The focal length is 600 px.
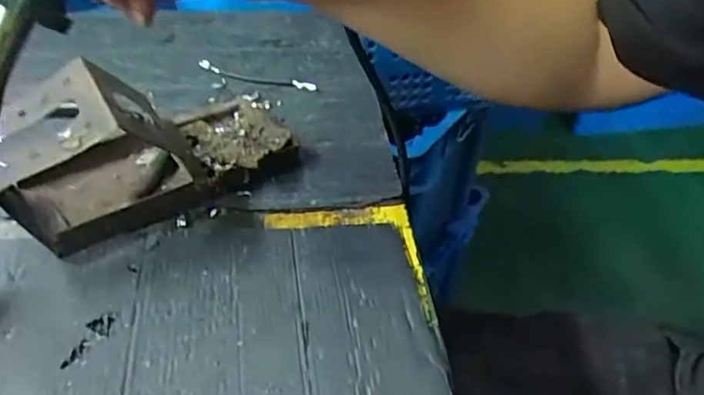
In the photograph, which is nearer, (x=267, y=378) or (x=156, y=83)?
(x=267, y=378)

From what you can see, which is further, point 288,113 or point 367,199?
point 288,113

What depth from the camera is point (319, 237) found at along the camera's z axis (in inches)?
14.09

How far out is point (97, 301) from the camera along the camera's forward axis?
0.308 metres

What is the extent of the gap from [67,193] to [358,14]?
21.0 cm

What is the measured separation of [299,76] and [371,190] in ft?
0.488

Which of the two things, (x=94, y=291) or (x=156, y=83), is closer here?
(x=94, y=291)

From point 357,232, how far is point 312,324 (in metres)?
0.077

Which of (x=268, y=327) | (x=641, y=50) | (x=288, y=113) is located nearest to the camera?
(x=268, y=327)

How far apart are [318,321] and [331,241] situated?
0.206 ft

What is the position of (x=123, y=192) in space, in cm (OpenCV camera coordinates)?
(-14.0, -0.3, 36.8)

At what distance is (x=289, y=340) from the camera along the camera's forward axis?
29.6 centimetres

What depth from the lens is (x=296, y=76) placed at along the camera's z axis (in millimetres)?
493

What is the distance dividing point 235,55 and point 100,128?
221 mm

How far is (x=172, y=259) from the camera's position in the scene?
33.1 centimetres

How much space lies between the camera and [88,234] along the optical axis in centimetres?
33.3

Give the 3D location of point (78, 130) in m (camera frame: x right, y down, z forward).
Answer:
(-0.139, -0.034, 0.306)

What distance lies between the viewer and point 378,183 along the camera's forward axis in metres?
0.399

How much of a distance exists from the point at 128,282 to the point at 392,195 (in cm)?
16.8

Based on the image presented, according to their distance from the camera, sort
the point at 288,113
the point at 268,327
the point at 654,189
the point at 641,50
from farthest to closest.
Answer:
1. the point at 654,189
2. the point at 288,113
3. the point at 641,50
4. the point at 268,327

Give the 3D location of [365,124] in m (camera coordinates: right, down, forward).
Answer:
(0.010, -0.056, 0.457)

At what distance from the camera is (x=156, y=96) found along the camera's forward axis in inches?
18.35

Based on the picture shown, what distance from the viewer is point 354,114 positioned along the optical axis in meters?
0.466
